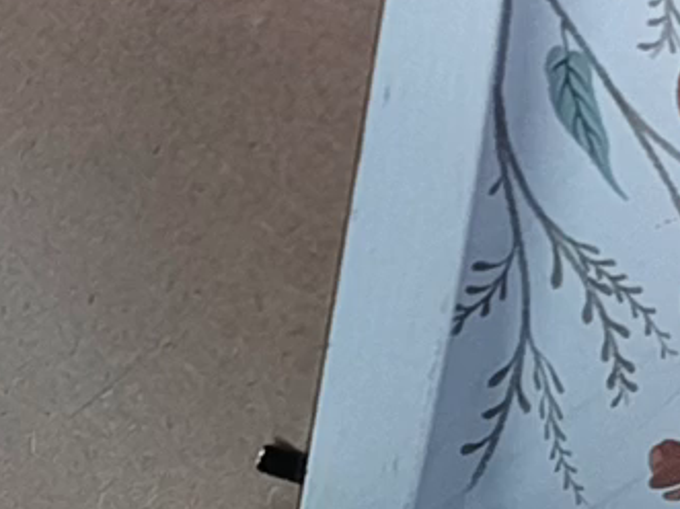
[INFO] camera-to-spot at pixel (x=457, y=319) distance: 10 cm
[INFO] the spot at pixel (x=444, y=202) camera range: 9 cm
[INFO] depth to the spot at pixel (x=588, y=193): 10 cm
[INFO] measured depth of the spot at pixel (x=631, y=144): 10 cm
[INFO] the spot at pixel (x=578, y=399) distance from lens: 10 cm
